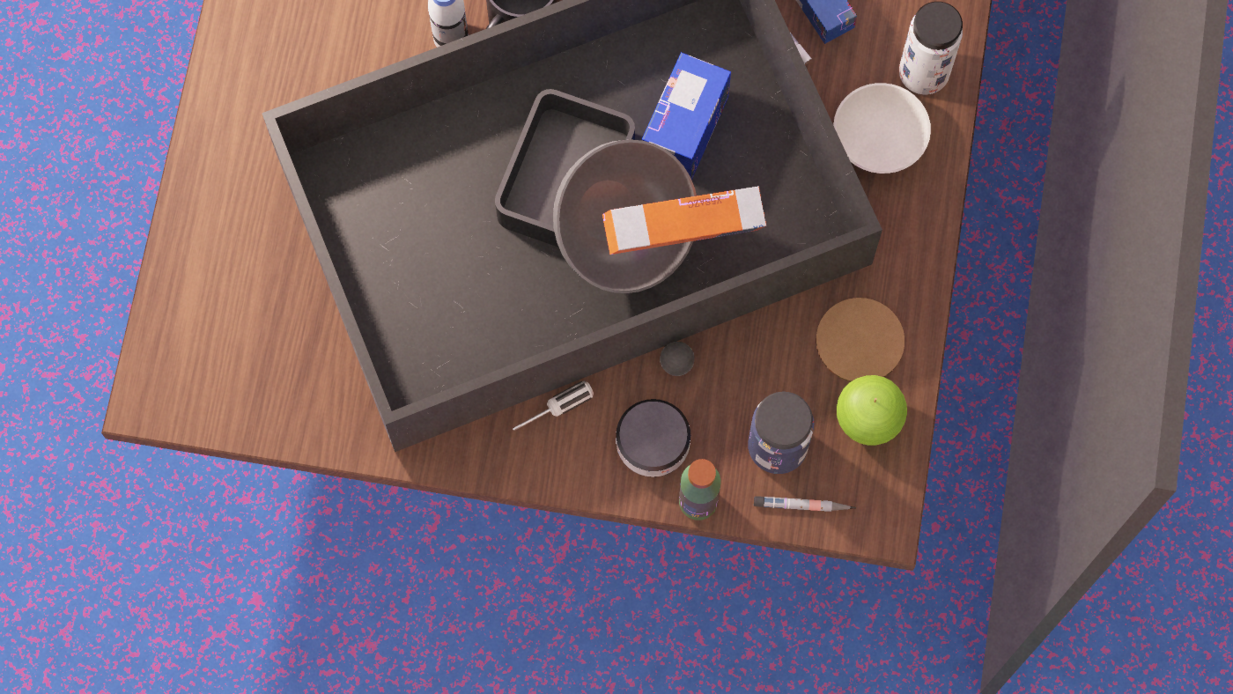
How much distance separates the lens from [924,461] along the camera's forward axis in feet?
9.434

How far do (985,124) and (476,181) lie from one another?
1.036 m

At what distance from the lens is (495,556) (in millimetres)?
3522

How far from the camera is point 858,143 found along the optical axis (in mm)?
2986

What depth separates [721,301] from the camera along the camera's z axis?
2841mm

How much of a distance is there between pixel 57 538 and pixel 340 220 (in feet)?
2.772

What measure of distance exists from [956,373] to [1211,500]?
40.0cm

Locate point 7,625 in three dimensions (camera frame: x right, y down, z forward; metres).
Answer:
(-0.849, 0.388, 3.494)

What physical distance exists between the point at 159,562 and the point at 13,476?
0.811ft

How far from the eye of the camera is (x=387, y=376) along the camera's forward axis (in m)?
2.903

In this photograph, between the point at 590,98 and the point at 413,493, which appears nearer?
the point at 590,98

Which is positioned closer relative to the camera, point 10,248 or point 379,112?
point 379,112

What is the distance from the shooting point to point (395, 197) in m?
2.968

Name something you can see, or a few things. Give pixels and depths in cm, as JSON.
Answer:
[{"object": "can", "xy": [653, 438], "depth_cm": 284.8}, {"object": "bowl", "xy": [614, 188], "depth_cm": 289.7}]

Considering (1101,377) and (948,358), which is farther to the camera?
(948,358)

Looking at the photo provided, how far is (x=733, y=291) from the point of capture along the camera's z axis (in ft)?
9.264

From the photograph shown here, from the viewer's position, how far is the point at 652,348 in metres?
2.904

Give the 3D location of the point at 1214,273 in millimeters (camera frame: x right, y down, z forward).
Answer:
(868, -107, 3643)
